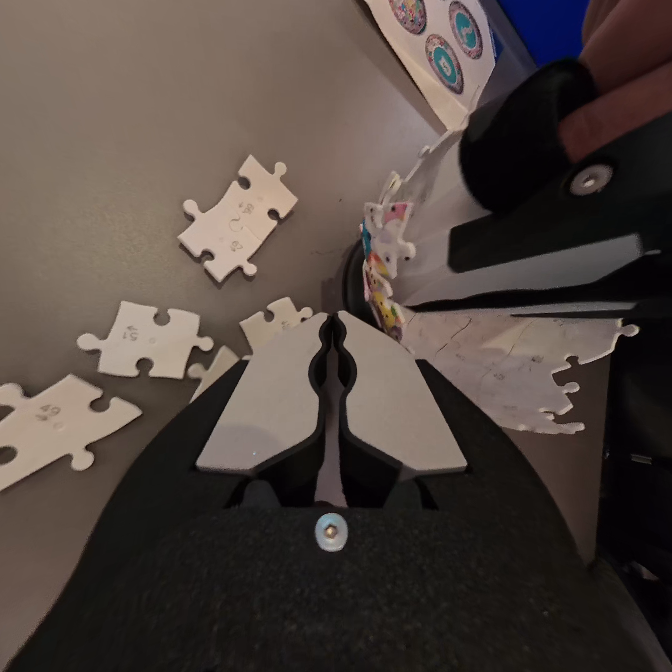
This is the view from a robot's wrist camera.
Of point (279,182) and point (344,88), the one in front from the camera's view is point (279,182).
Between point (167,433) and point (235,233), the nearer to the camera turns out to be point (167,433).
The estimated depth of point (397,553) from the camera is 1.8 inches.
The distance from the camera to point (226,282) is 5.0 inches.
Measured point to point, point (284,279) and point (279,182) are 1.9 inches apart.
Point (284,279) lies at roughly 5.5 inches from the camera.
The direct distance between point (167,433) and point (226,282) works out to 2.9 inches.
